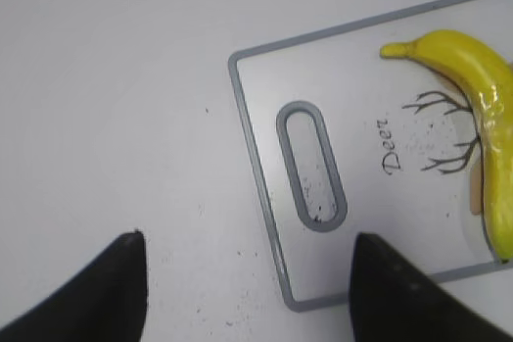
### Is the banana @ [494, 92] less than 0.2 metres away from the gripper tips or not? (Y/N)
N

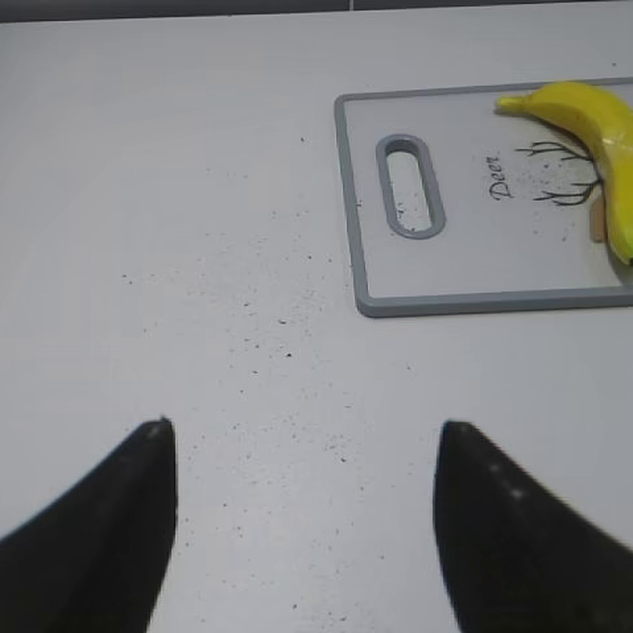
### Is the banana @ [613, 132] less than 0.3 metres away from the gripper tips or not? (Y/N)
N

